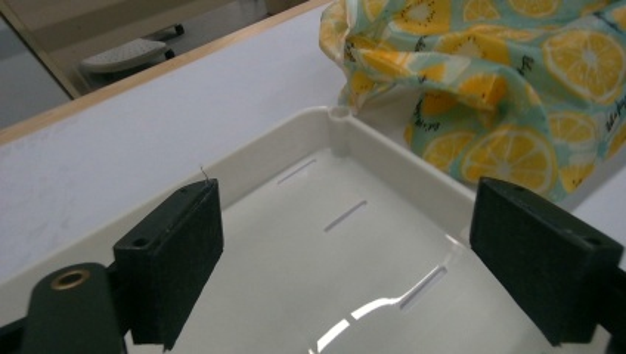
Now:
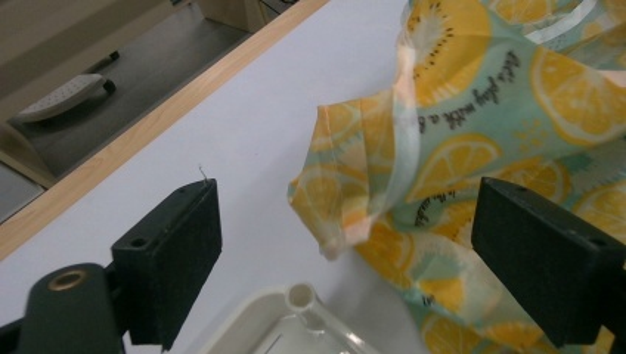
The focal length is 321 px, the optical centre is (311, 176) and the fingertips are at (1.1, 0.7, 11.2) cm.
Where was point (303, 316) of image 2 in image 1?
[338, 131]
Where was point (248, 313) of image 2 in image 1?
[296, 125]
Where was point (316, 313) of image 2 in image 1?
[352, 123]
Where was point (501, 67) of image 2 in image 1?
out of view
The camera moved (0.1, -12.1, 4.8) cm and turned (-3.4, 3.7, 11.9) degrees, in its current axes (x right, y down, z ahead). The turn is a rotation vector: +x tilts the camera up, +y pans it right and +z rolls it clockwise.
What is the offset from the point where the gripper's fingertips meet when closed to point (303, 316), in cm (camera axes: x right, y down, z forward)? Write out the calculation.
In image 1: (338, 131)
Lens distortion: small
With the camera's turn undone = (338, 131) rotated by (3.4, -3.7, -11.9) degrees = (306, 109)
Parallax in y = 109 − 316 = -207 px
Pixels from centre = 109 − 176 = -67 px
Depth = (focal length × move down − pixels from centre × move ahead) ÷ parallax = (321 × (-12.1) − (-67) × 4.8) ÷ (-207) = (-3884.1 − (-321.6)) ÷ (-207) = -3562.5 ÷ (-207) = 17.2 cm
Right of the camera = (x − centre x) × depth ÷ focal length = (303 − 311) × 17.2 ÷ 321 = -0.4 cm
Down from the camera = (y − centre y) × depth ÷ focal length = (316 − 176) × 17.2 ÷ 321 = 7.5 cm
Offset = (right, down, depth) − fingertips = (-0.4, 7.5, 17.2) − (1.1, 0.7, 11.2) = (-1.5, 6.8, 6.0) cm
Would closing now pinch that exact spot? no
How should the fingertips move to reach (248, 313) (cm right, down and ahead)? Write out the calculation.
In image 1: (296, 125)
Lens distortion: small
With the camera's turn undone = (296, 125) rotated by (3.4, -3.7, -11.9) degrees = (263, 111)
Parallax in y = 111 − 313 = -202 px
Pixels from centre = 111 − 176 = -65 px
Depth = (focal length × move down − pixels from centre × move ahead) ÷ parallax = (321 × (-12.1) − (-65) × 4.8) ÷ (-202) = (-3884.1 − (-312)) ÷ (-202) = -3572.1 ÷ (-202) = 17.7 cm
Right of the camera = (x − centre x) × depth ÷ focal length = (248 − 311) × 17.7 ÷ 321 = -3.5 cm
Down from the camera = (y − centre y) × depth ÷ focal length = (313 − 176) × 17.7 ÷ 321 = 7.6 cm
Offset = (right, down, depth) − fingertips = (-3.5, 7.6, 17.7) − (1.1, 0.7, 11.2) = (-4.6, 6.9, 6.5) cm
Would closing now pinch that exact spot? no
